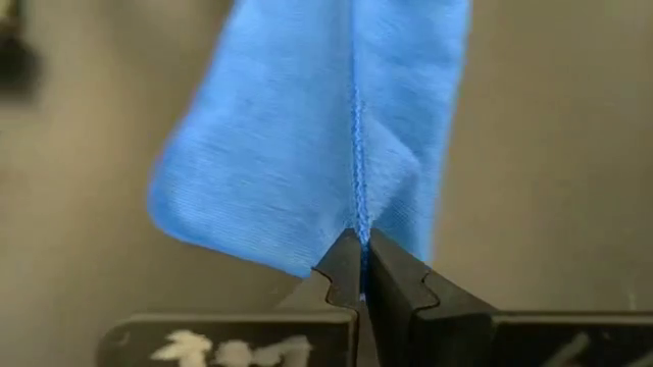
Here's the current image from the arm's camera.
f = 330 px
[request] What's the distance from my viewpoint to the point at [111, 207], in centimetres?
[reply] 19.0 centimetres
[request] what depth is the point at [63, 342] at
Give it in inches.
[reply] 6.8 inches
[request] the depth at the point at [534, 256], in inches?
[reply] 6.5 inches
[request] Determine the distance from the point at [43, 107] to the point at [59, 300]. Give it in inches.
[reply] 4.8 inches
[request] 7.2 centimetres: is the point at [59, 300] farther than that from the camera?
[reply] yes
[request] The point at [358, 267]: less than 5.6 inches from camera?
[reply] yes
